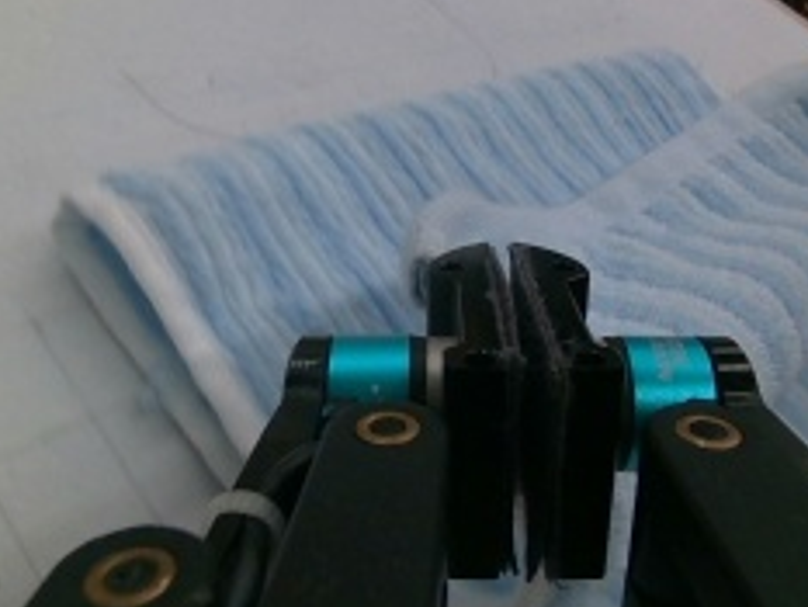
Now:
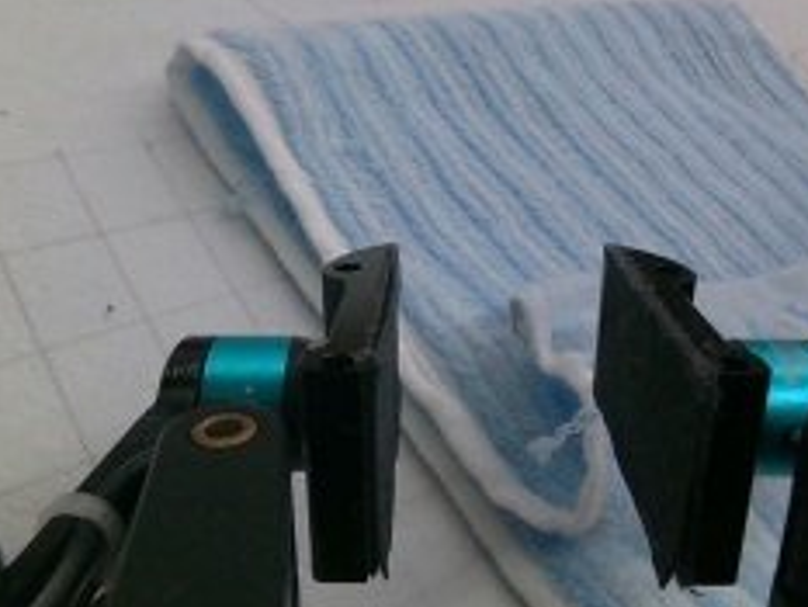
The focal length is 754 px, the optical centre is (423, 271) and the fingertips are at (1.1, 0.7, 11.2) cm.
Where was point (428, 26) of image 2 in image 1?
[362, 126]
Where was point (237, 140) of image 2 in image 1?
[146, 314]
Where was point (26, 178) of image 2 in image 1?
out of view
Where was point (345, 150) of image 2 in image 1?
[275, 309]
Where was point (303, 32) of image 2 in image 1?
[216, 161]
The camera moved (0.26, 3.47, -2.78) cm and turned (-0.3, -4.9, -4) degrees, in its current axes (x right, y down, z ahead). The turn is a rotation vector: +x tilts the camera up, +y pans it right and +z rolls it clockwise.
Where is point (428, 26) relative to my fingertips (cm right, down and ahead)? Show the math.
In image 1: (362, 126)
Lens distortion: small
Corrected for the turn = (362, 126) rotated by (0.3, 4.9, 4) degrees = (437, 121)
Parallax in y = 121 − 26 = 95 px
Pixels from centre = 121 − 271 = -150 px
Depth = (focal length × move down − pixels from centre × move ahead) ÷ parallax = (754 × 3.47 − (-150) × (-2.78)) ÷ 95 = (2616.38 − 417) ÷ 95 = 2199.38 ÷ 95 = 23.2 cm
Right of the camera = (x − centre x) × depth ÷ focal length = (428 − 423) × 23.2 ÷ 754 = 0.2 cm
Down from the camera = (y − centre y) × depth ÷ focal length = (26 − 271) × 23.2 ÷ 754 = -7.5 cm
Offset = (right, down, depth) − fingertips = (0.2, -7.5, 23.2) − (1.1, 0.7, 11.2) = (-0.9, -8.2, 12.0) cm
Between the fingers? no
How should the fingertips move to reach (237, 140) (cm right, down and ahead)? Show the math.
In image 1: (146, 314)
Lens distortion: small
Corrected for the turn = (146, 314) rotated by (0.3, 4.9, 4) degrees = (215, 292)
Parallax in y = 292 − 140 = 152 px
Pixels from centre = 292 − 271 = 21 px
Depth = (focal length × move down − pixels from centre × move ahead) ÷ parallax = (754 × 3.47 − 21 × (-2.78)) ÷ 152 = (2616.38 − (-58.38)) ÷ 152 = 2674.76 ÷ 152 = 17.6 cm
Right of the camera = (x − centre x) × depth ÷ focal length = (237 − 423) × 17.6 ÷ 754 = -4.3 cm
Down from the camera = (y − centre y) × depth ÷ focal length = (140 − 271) × 17.6 ÷ 754 = -3.1 cm
Offset = (right, down, depth) − fingertips = (-4.3, -3.1, 17.6) − (1.1, 0.7, 11.2) = (-5.4, -3.8, 6.4) cm
Between the fingers? no
